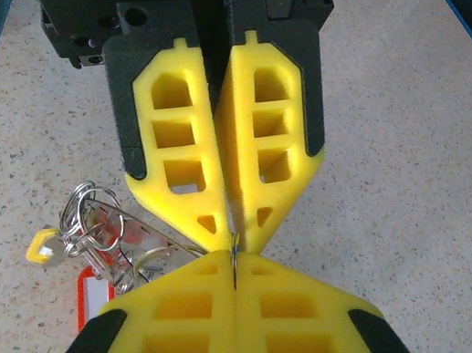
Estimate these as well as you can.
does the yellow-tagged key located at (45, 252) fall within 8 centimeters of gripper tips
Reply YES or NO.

NO

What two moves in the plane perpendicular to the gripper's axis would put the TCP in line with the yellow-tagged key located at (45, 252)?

left 12.2 centimeters, down 9.6 centimeters

